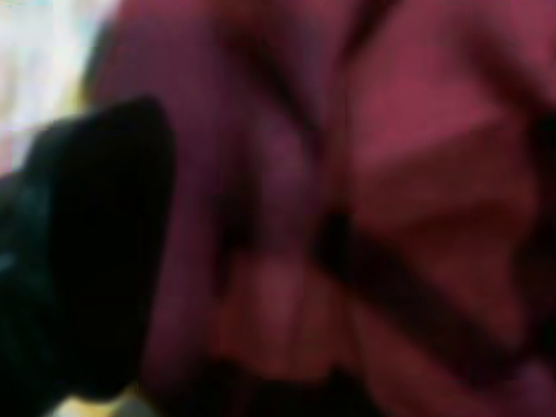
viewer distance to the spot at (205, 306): 140 mm.
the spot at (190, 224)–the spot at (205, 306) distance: 16 mm.
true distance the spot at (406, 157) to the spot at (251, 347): 48 mm.
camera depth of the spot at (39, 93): 128 mm.
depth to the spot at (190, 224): 140 mm.
